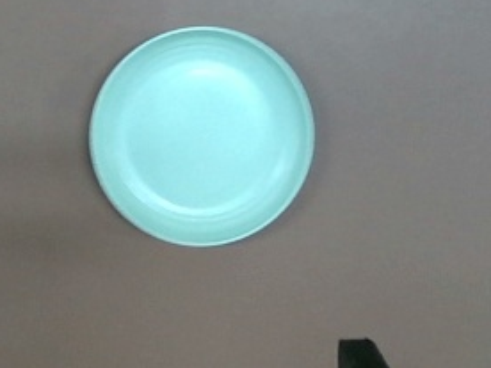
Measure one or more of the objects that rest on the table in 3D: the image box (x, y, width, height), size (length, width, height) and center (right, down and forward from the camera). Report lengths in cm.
- turquoise plate: [89, 27, 226, 220], [19.6, 19.3, 2.1], [-4.0, -4.3, 62.7] cm

